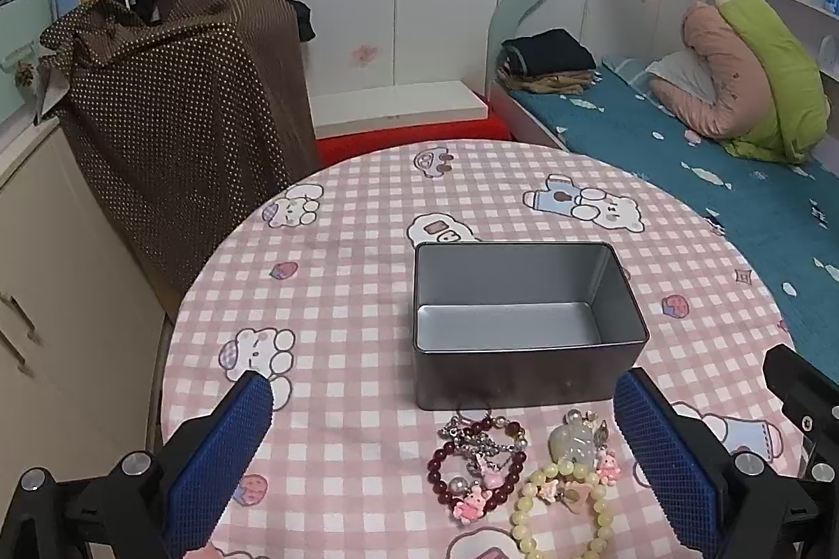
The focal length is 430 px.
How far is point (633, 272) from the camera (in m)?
0.384
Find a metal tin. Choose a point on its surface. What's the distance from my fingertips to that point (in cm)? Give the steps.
Where the fingertips would meet: at (447, 367), depth: about 13.1 cm
Metal tin: at (513, 323), depth: about 33.6 cm
Forward = object depth - fingertip depth = 33.6 - 13.1 = 20.5 cm
Right of the fingertips: about 5.1 cm
Down from the fingertips: about 2.0 cm
Straight-line distance = sqrt(forward^2 + right^2 + down^2) = sqrt(20.5^2 + 5.1^2 + 2.0^2) = 21.2 cm
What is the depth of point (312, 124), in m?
1.225
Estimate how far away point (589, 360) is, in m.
0.248
